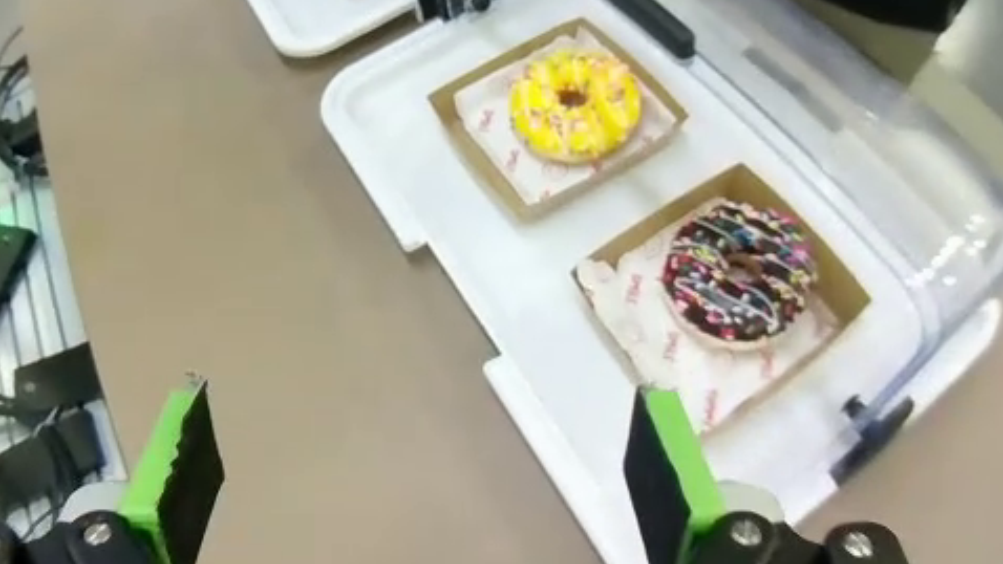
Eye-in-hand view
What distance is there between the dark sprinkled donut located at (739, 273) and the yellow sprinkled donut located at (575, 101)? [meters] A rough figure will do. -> 0.18 m.
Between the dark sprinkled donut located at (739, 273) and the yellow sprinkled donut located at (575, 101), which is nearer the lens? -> The dark sprinkled donut.
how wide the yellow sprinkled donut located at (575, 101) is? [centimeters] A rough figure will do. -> 9 cm.
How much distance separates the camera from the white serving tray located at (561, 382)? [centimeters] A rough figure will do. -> 44 cm.
